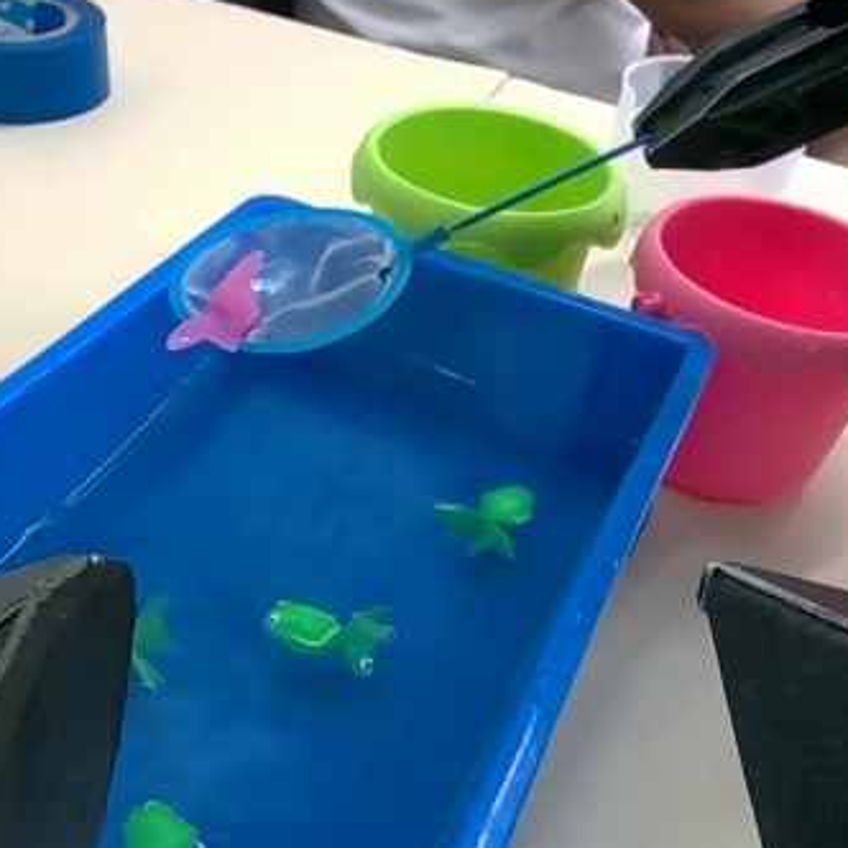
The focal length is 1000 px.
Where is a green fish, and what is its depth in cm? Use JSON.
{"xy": [504, 509], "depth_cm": 37.1}
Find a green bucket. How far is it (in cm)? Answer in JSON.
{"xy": [476, 164], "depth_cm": 46.9}
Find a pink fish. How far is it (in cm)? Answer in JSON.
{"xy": [231, 318], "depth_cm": 32.4}
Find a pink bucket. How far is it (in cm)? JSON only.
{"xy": [810, 307], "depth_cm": 42.9}
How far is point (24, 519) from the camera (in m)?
0.328
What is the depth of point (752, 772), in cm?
9.0
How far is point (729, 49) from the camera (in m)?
0.258
